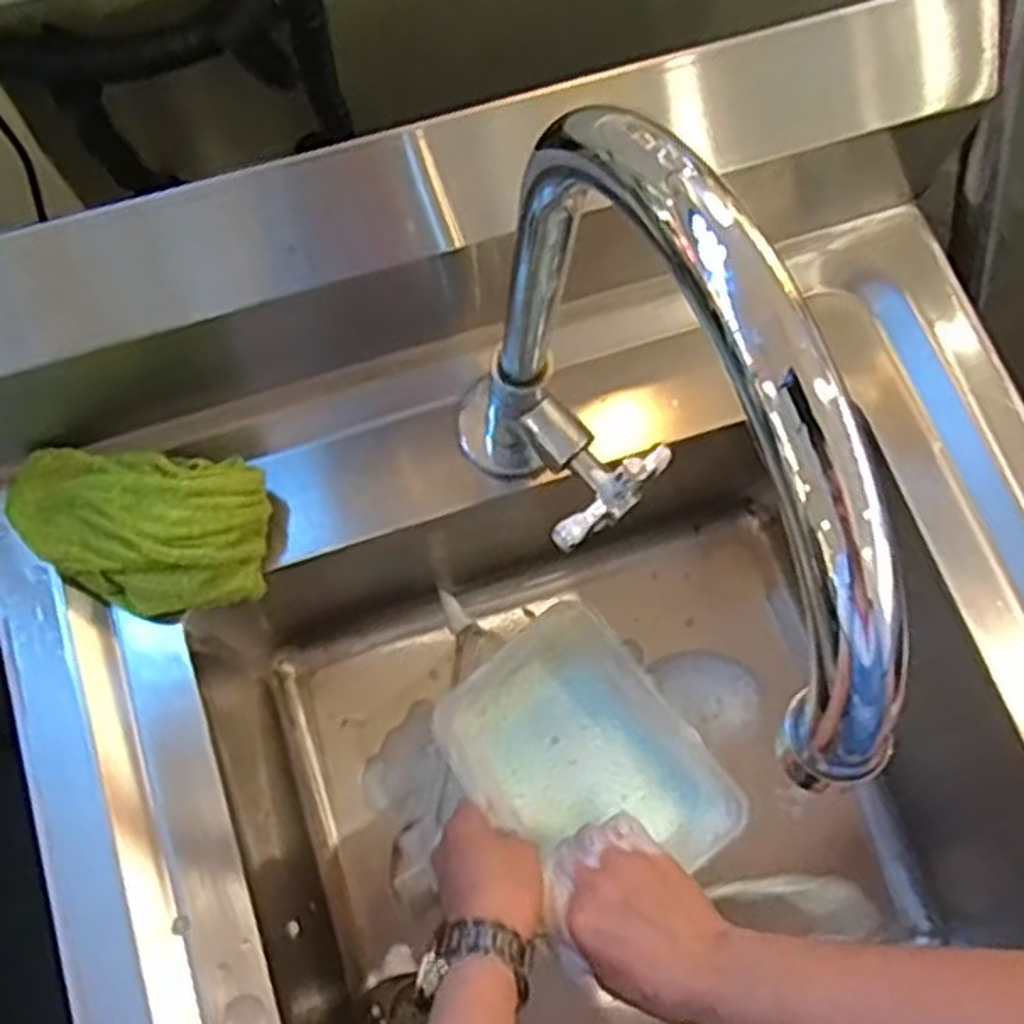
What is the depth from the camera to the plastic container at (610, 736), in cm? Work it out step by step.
Edges: (508, 640), (695, 871)
Physical size across the line of sight ≈ 18.3 cm
Size in pixels = √((695 − 508)² + (871 − 640)²) = 297 px
Focal length ≈ 940 px
Distance = focal length × physical size / size in pixels = 940 × 18.3 / 297 = 57.9 cm
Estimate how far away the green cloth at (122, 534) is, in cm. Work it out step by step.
Edges: (5, 516), (270, 538)
Physical size across the line of sight ≈ 12.0 cm
Size in pixels = √((270 − 5)² + (538 − 516)²) = 266 px
Distance = focal length × physical size / size in pixels = 940 × 12.0 / 266 = 42.4 cm
